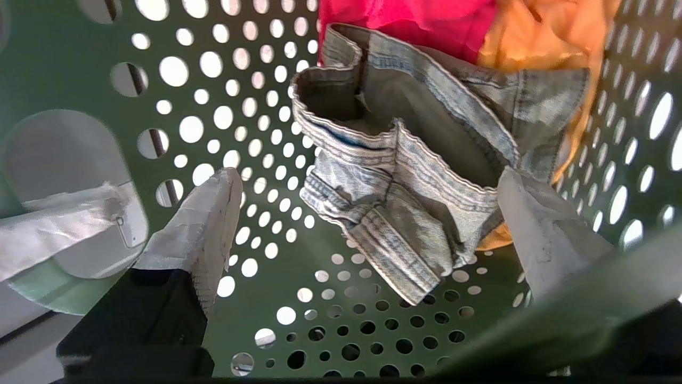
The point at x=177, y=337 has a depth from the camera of 7.3cm.
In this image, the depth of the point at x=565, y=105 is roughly 21.8cm.
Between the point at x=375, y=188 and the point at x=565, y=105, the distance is 13.2cm.
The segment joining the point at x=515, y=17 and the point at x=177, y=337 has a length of 27.0cm.
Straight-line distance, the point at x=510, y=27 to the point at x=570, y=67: 4.9cm.
